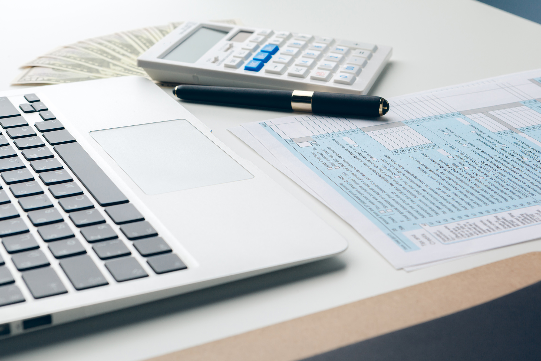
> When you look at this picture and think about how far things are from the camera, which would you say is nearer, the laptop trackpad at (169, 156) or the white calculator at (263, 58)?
The laptop trackpad.
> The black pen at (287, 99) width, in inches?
About 0.5 inches.
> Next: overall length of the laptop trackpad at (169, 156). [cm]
About 10.5 centimeters.
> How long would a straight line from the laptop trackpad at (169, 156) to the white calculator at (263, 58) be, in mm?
About 151 millimeters.
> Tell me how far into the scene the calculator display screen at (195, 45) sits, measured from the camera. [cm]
About 62.6 centimeters.
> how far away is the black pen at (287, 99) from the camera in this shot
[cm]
About 55.6 centimeters.
